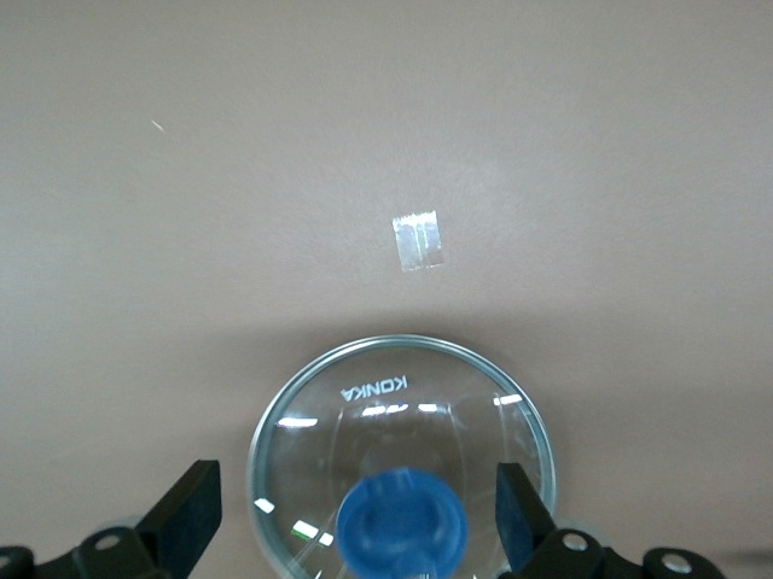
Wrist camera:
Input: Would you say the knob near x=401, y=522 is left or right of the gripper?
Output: right
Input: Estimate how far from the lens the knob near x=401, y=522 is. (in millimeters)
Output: 239
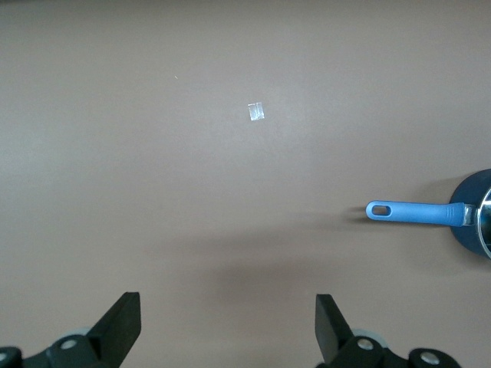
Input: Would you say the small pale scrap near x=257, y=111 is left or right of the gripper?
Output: right
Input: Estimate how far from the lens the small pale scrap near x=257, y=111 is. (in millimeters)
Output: 534
